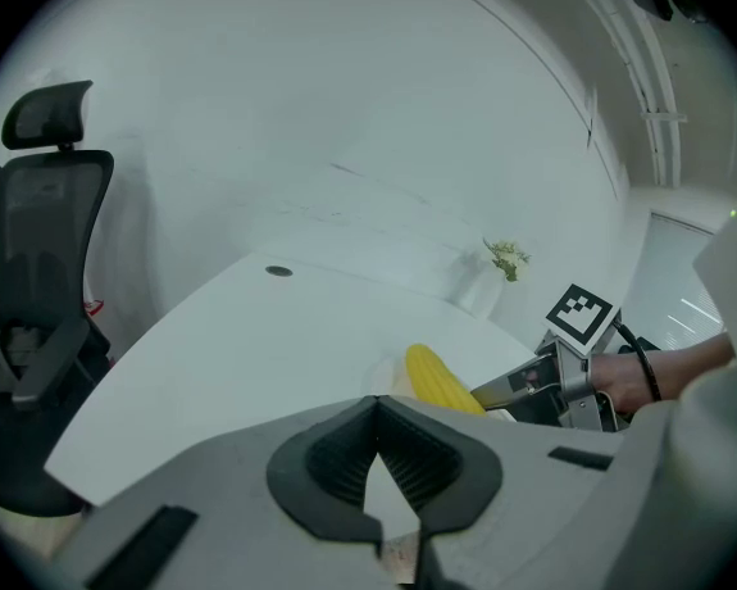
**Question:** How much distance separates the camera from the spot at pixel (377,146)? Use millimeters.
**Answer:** 517 millimeters

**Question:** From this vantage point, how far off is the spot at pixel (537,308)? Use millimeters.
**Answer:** 1003 millimeters

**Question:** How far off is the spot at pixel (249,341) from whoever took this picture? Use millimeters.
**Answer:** 224 millimeters

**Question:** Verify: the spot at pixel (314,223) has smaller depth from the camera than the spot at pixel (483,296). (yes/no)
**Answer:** yes

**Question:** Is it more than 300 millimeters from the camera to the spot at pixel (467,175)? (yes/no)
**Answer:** yes

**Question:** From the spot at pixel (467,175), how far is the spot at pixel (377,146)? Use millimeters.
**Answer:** 345 millimeters

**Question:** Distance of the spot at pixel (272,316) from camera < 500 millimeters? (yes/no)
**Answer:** yes

